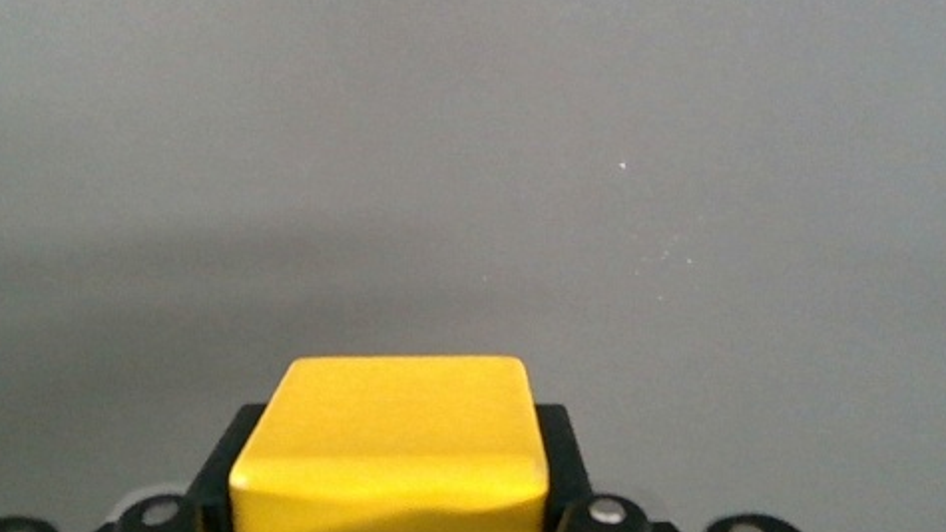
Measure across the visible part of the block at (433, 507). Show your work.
Actual size ≈ 4.8 cm
Endpoints: (232, 507), (546, 507)
Size in the image = 546 − 232 = 314 px
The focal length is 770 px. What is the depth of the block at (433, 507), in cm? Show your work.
Depth = focal length × actual size / size in the image = 770 × 4.8 / 314 = 11.8 cm
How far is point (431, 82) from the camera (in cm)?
51.8
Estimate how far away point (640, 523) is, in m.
0.111
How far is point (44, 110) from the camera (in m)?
0.529
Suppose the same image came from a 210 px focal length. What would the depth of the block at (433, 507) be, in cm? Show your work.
Depth = focal length × actual size / size in the image = 210 × 4.8 / 314 = 3.2 cm
